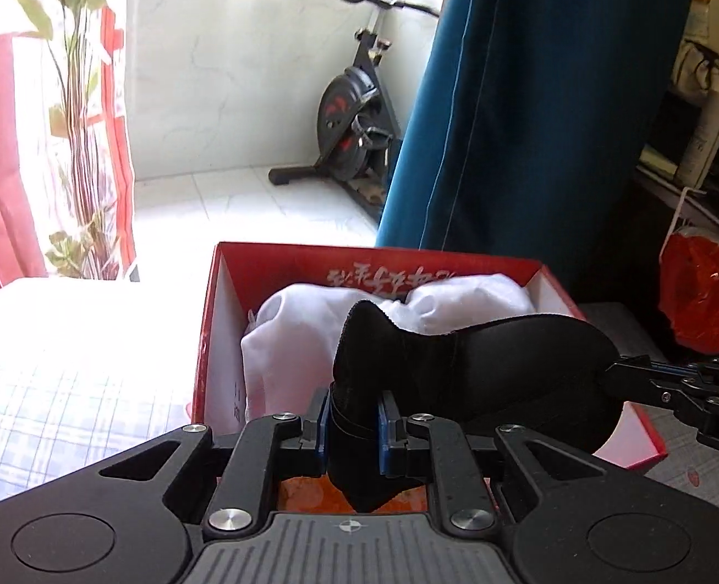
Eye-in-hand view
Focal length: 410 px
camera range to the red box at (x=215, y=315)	262 millimetres
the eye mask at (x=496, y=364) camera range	188 millimetres
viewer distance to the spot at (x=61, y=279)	430 millimetres
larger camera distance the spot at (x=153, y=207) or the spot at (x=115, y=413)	The spot at (x=153, y=207)
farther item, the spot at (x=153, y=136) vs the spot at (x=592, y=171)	The spot at (x=153, y=136)
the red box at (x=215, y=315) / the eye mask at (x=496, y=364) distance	179 millimetres
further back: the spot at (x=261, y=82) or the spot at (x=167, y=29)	The spot at (x=261, y=82)
